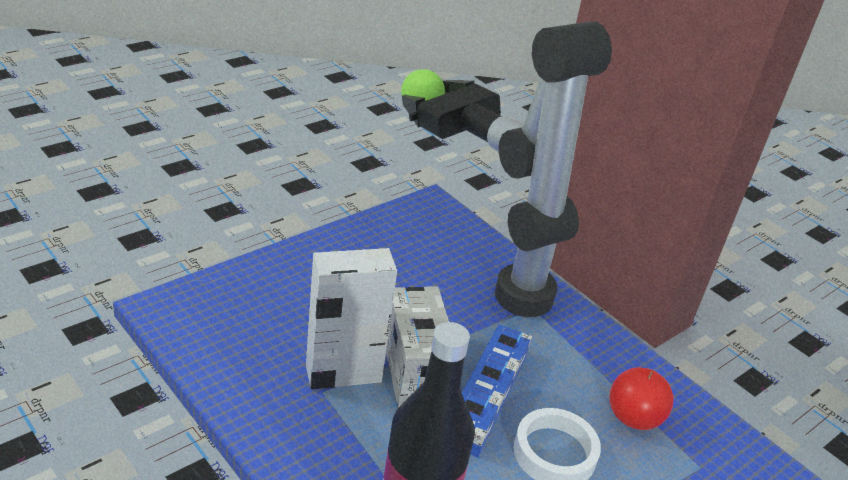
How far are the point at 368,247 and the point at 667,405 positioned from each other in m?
0.484

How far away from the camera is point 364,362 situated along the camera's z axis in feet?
3.569

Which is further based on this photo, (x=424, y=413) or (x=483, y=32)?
(x=483, y=32)

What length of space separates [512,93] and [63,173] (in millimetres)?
1714

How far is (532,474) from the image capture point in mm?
1028

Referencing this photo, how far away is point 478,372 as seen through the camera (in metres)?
1.100

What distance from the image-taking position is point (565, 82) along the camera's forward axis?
3.509 feet

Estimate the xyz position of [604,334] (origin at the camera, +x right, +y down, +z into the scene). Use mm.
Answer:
(246, 129, 1243)

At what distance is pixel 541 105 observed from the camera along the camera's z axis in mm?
1113

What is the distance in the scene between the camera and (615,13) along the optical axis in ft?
7.426

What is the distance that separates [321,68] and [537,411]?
2.713 m

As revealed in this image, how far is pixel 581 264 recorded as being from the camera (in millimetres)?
2636

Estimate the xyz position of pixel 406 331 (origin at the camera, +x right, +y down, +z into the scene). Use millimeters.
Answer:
(-21, 107, 1071)

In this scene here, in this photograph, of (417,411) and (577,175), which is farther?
(577,175)

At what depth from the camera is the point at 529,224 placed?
1166 millimetres

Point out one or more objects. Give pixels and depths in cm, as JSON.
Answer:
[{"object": "box", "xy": [349, 317], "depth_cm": 103.6}]

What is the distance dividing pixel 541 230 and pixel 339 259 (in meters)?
0.286
